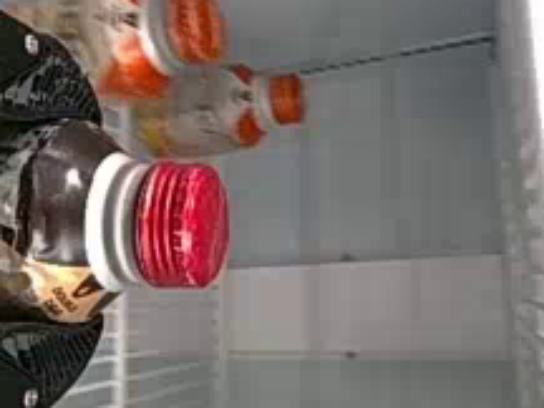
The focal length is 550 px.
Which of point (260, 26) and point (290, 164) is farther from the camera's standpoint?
point (290, 164)

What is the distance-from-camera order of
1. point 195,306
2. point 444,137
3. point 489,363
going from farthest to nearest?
point 195,306 → point 444,137 → point 489,363

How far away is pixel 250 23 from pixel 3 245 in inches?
14.04

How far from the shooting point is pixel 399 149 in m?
0.526

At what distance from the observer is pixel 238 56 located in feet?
1.687

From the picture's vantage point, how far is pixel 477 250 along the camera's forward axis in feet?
1.604

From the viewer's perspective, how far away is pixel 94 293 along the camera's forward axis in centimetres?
15.6

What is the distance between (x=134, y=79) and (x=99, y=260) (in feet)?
0.535

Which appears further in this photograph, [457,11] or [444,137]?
[444,137]

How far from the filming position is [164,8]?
280 millimetres

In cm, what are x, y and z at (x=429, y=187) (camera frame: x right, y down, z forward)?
(14.8, -1.5, 51.2)

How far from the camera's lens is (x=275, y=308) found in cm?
54.3

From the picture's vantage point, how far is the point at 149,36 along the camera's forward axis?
27.9 centimetres

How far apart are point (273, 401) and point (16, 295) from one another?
431 mm

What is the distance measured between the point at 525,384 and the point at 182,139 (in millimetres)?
337

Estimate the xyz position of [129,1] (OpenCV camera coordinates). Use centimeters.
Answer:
(-7.1, -10.2, 27.7)

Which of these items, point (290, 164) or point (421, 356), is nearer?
point (421, 356)

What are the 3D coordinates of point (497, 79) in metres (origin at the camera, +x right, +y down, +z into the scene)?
(0.198, -0.110, 0.481)

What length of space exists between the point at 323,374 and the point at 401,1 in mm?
339

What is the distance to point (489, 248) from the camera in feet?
1.593

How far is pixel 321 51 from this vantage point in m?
0.508

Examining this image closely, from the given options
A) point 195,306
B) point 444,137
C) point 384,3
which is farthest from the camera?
point 195,306

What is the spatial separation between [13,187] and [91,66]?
15.6cm
